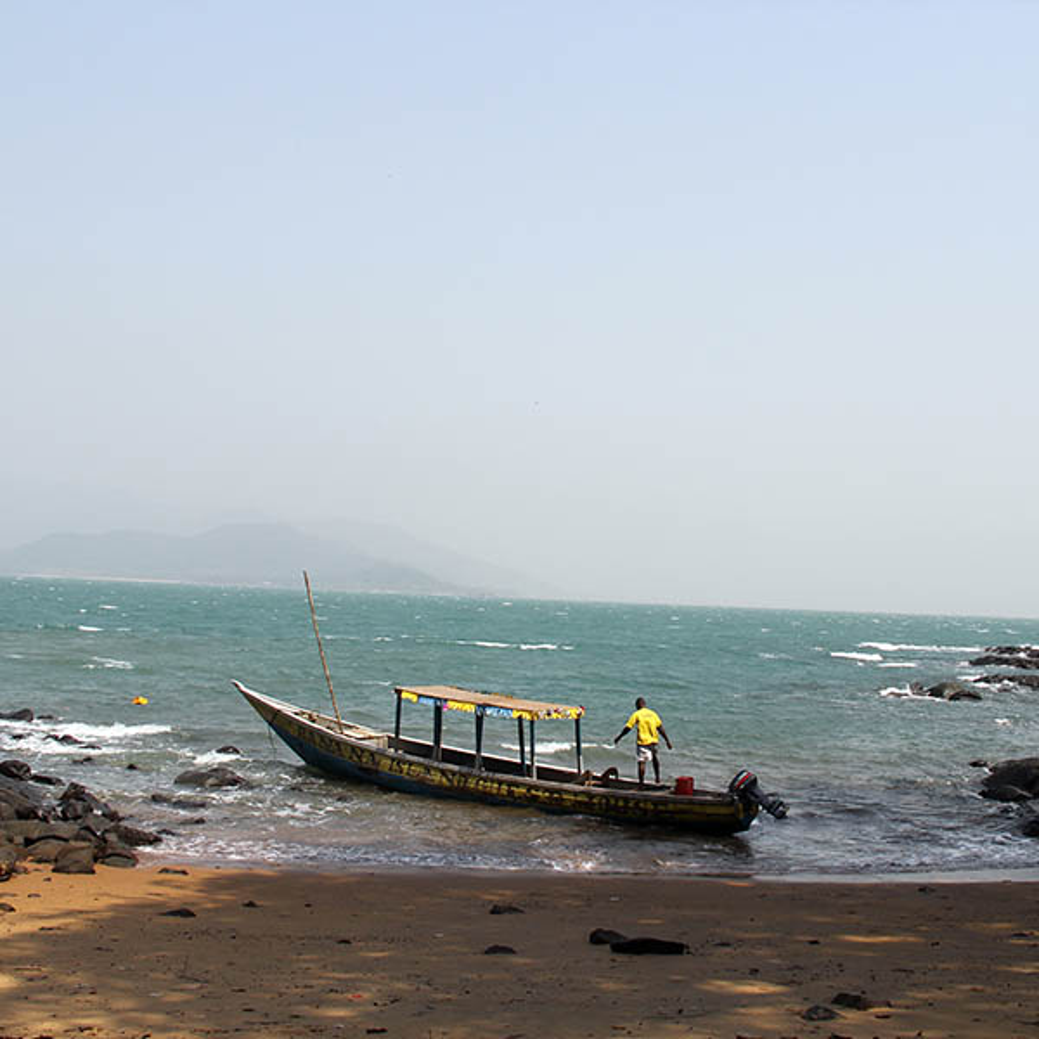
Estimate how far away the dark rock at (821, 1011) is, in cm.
873.4
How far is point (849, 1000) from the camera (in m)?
9.125
